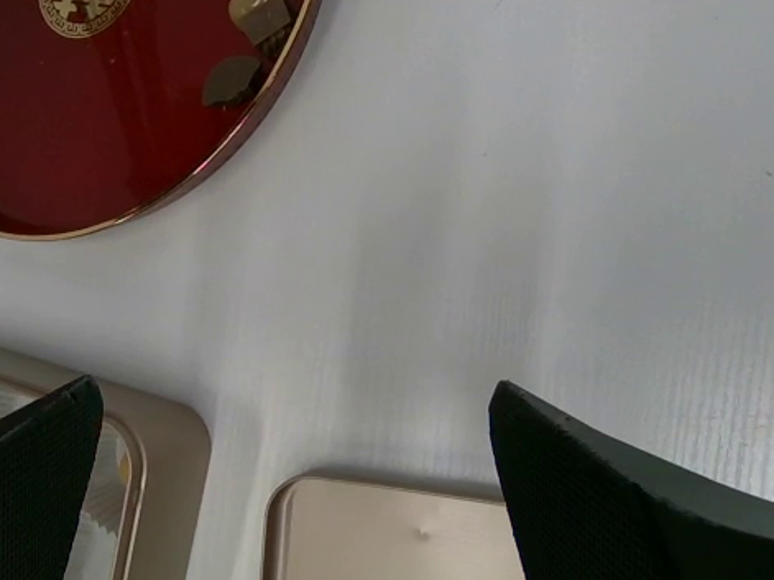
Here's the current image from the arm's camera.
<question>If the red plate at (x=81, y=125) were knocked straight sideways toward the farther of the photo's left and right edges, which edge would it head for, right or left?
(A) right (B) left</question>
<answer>(A) right</answer>
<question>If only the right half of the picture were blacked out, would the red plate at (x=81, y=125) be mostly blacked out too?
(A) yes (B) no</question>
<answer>(B) no</answer>
